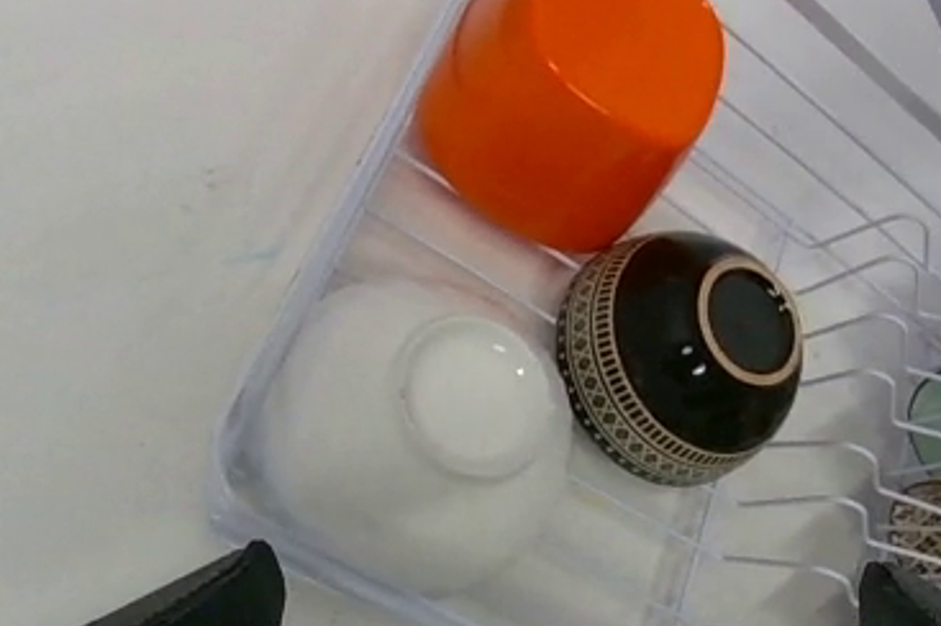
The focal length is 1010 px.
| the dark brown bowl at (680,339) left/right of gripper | right |
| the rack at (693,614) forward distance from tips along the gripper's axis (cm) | 15.8 |
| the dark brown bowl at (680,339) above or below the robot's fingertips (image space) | above |
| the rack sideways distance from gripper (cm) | right: 4.4 |
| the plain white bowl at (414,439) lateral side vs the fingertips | left |
